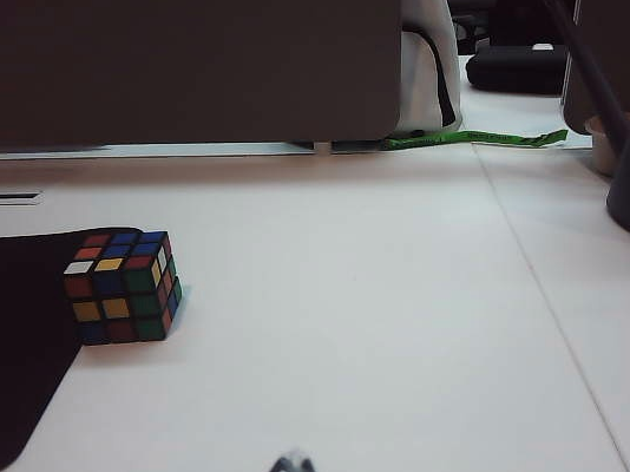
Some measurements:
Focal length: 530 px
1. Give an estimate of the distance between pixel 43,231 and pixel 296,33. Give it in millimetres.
352
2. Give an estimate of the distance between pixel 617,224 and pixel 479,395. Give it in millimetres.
283
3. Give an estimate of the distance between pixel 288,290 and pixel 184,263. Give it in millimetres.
107
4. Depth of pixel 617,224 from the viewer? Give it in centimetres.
49.5
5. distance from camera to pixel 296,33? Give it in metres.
0.641
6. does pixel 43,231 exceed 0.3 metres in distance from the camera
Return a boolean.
true
